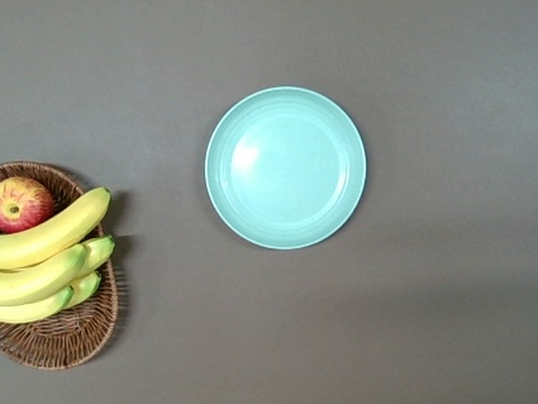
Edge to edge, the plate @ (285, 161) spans 19.8 centimeters.
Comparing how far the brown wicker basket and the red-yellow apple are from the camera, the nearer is the red-yellow apple.
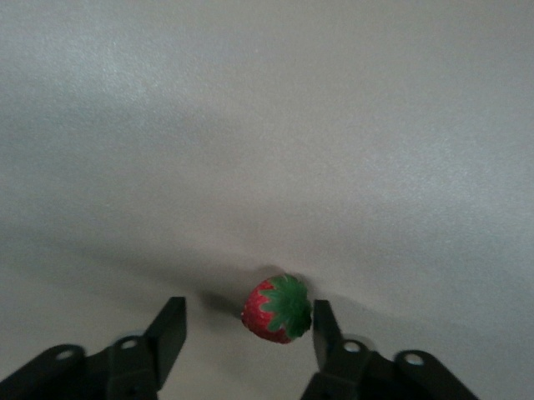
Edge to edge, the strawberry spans 3.1 centimeters.
